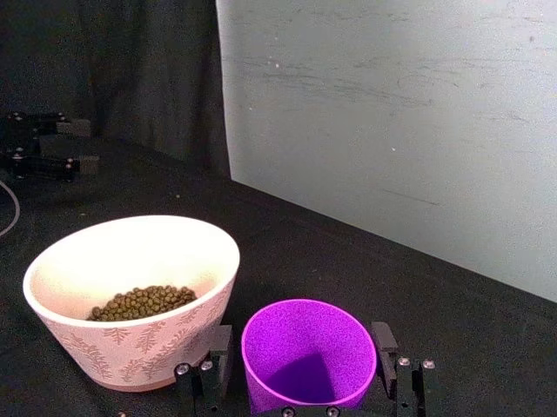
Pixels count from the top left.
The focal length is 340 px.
(1) Which is at less depth: the cup at <309, 354> or the bowl at <132, 299>?
A) the cup
B) the bowl
Solution: A
(2) Next, the distance between the spot at <83, 297> and the cup at <309, 354>.
A) 4 centimetres
B) 18 centimetres
C) 6 centimetres
D) 10 centimetres
Solution: B
(3) Tell me the distance from the viewpoint to the spot at <186, 346>.
A) 21 centimetres
B) 10 centimetres
Solution: A
(4) Give me the range from the camera to the spot at <111, 62>.
A) 79 centimetres
B) 39 centimetres
Solution: A
